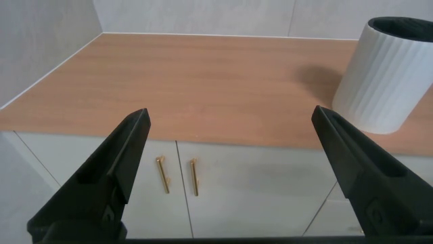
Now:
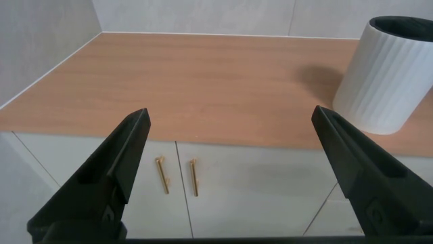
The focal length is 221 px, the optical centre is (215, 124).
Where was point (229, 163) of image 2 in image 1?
[229, 163]
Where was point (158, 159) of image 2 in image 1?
[159, 159]
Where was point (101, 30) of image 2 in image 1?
[101, 31]
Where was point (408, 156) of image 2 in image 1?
[407, 156]
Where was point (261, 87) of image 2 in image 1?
[261, 87]
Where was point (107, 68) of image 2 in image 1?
[108, 69]
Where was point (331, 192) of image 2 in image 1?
[330, 191]
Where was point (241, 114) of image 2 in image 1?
[241, 114]
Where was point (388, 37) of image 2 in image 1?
[386, 38]
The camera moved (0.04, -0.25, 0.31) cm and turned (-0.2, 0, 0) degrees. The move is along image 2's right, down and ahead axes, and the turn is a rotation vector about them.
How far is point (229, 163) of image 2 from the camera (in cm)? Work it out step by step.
Match in image 1: (229, 163)
Lens distortion: small
Without the rotation = (229, 163) rotated by (0.2, 0, 0) degrees = (229, 162)
Parallax in y = 162 - 163 = -1 px, too small to triangulate
Depth ≈ 51.0 cm
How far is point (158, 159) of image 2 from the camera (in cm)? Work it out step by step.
Match in image 1: (159, 159)
Lens distortion: small
Without the rotation = (159, 159) rotated by (0.2, 0, 0) degrees = (159, 158)
Parallax in x = 159 - 158 = 1 px, too small to triangulate
Depth ≈ 49.9 cm
